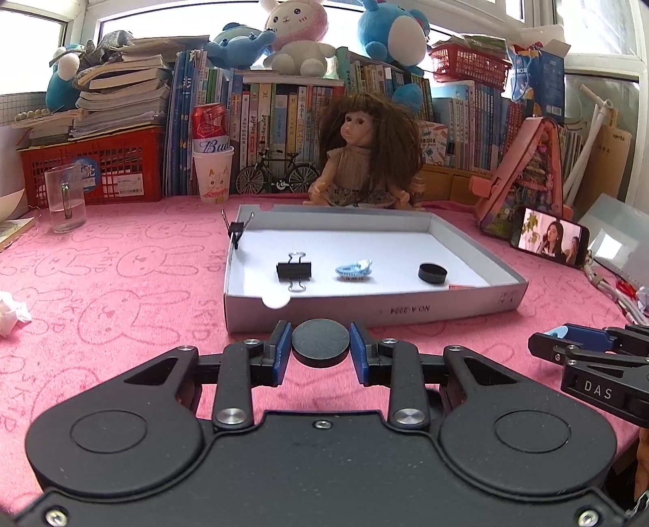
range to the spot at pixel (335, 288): 11.5 inches
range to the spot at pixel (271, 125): 22.6 inches
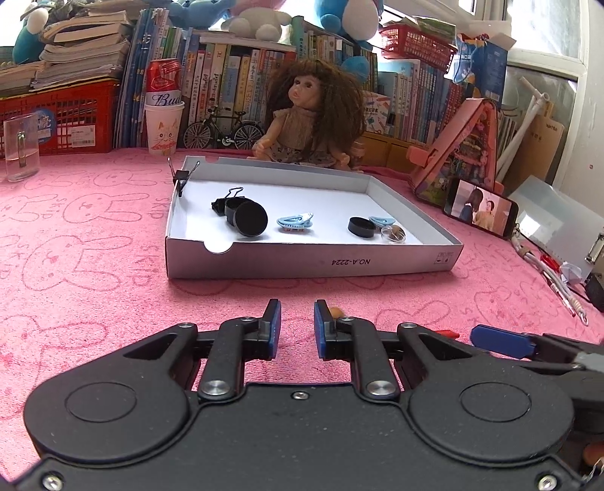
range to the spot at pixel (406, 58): 23.4 inches
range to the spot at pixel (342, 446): 1.7 inches
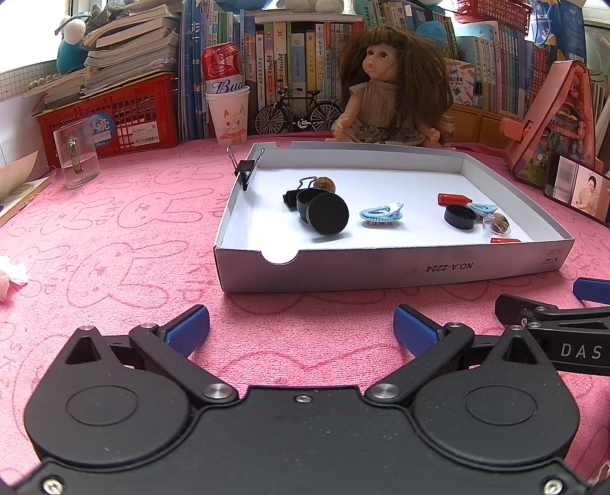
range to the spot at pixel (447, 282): 7.0 inches
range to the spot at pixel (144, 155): 18.0 inches
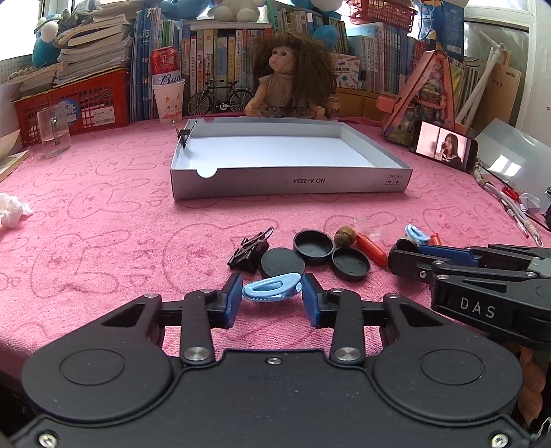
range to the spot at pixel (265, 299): 6.0 inches
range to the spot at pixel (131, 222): 8.8 inches
